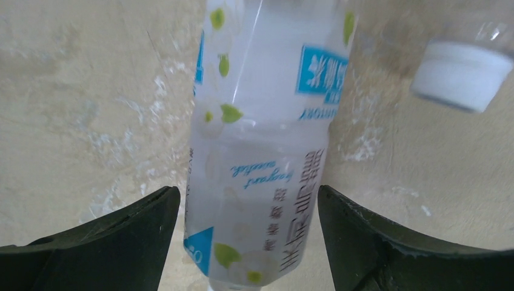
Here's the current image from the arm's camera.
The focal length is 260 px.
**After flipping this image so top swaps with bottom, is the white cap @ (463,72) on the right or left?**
Right.

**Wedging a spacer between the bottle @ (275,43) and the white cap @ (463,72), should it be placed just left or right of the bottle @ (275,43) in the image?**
Right.

